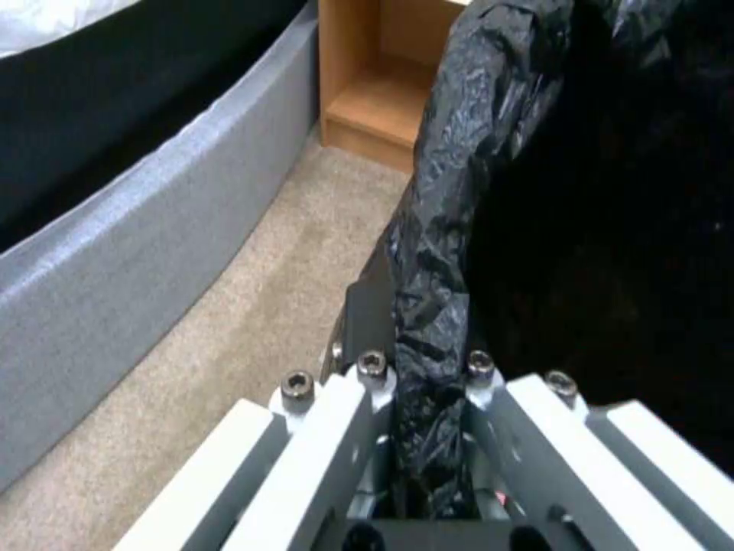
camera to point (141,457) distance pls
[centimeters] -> Close to 45.8 cm.
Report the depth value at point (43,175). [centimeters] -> The depth is 39.6 cm.
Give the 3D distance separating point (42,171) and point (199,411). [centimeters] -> That's roughly 27.3 cm.
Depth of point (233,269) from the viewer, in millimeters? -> Looks like 631 mm.
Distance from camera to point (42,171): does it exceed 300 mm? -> yes
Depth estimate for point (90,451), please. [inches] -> 18.0 in or so.
